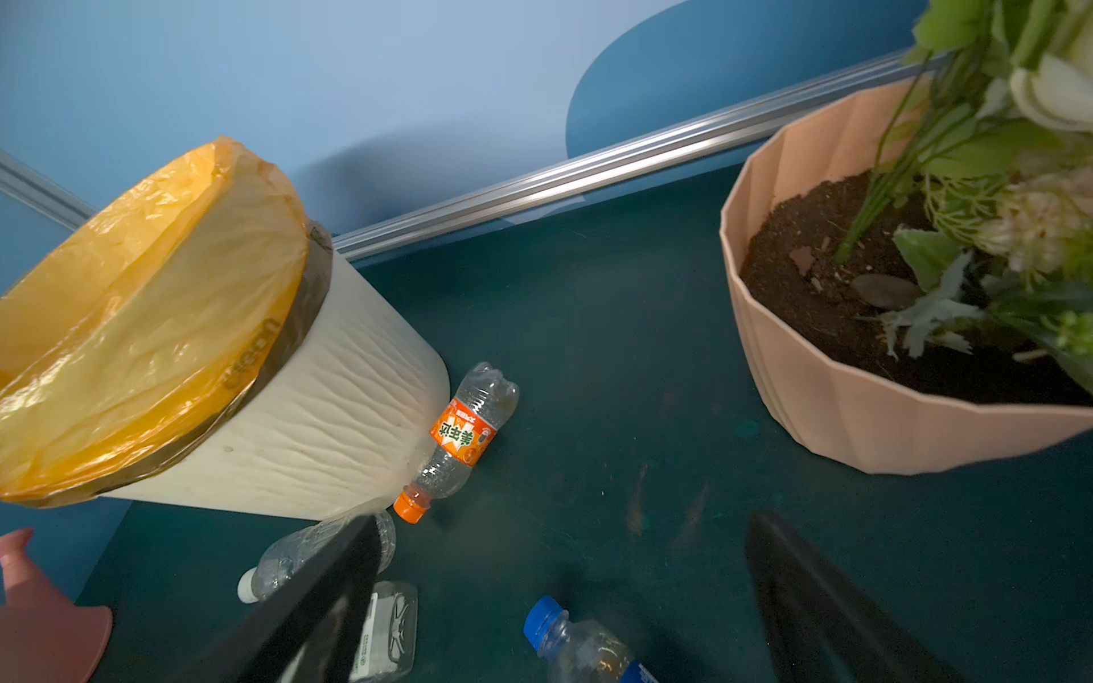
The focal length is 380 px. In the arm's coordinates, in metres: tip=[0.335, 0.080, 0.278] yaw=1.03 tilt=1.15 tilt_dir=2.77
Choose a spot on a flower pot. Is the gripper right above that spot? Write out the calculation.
Flower pot: at (867, 423)
Going straight down, the gripper lands at: (673, 593)
Gap right in the picture ~ 0.121 m
Gap up in the picture ~ 0.055 m
Picture right, in the arm's axes = (cos(yaw), sin(yaw)) = (cos(1.03), sin(1.03)) = (0.515, 0.857)
Picture up, in the arm's axes = (-sin(yaw), cos(yaw)) = (-0.857, 0.515)
Move = gap right * picture right + gap up * picture up = 0.121 * (0.515, 0.857) + 0.055 * (-0.857, 0.515) = (0.015, 0.132) m
Target = tip + move = (0.335, 0.080) + (0.015, 0.132) = (0.350, 0.212) m
Distance to move = sqrt(0.015**2 + 0.132**2) = 0.133 m
Lined up (within 0.02 m)? 0.133 >= 0.02, so no
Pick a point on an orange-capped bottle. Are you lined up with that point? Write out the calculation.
Orange-capped bottle: at (480, 408)
Going straight down, the gripper lands at: (673, 593)
Gap right in the picture ~ -0.153 m
Gap up in the picture ~ 0.145 m
Picture right, in the arm's axes = (cos(yaw), sin(yaw)) = (cos(1.03), sin(1.03)) = (0.515, 0.857)
Picture up, in the arm's axes = (-sin(yaw), cos(yaw)) = (-0.857, 0.515)
Move = gap right * picture right + gap up * picture up = -0.153 * (0.515, 0.857) + 0.145 * (-0.857, 0.515) = (-0.203, -0.056) m
Target = tip + move = (0.335, 0.080) + (-0.203, -0.056) = (0.132, 0.024) m
Distance to move = sqrt((-0.203)**2 + (-0.056)**2) = 0.211 m
Lined up (within 0.02 m)? 0.211 >= 0.02, so no
